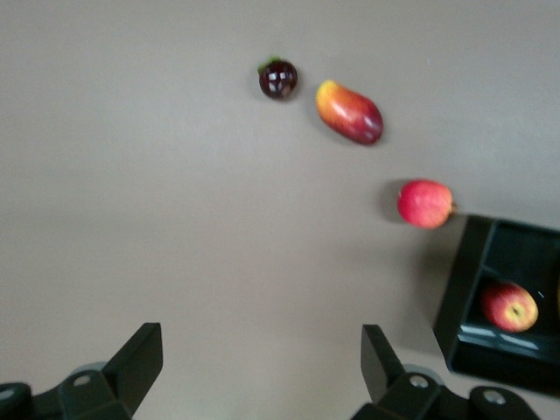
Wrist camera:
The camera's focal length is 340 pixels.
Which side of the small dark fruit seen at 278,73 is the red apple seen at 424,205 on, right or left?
right
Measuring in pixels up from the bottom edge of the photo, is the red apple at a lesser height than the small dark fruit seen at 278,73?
yes
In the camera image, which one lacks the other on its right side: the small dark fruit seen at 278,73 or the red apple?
the red apple
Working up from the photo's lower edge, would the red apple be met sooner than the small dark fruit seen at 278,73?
yes
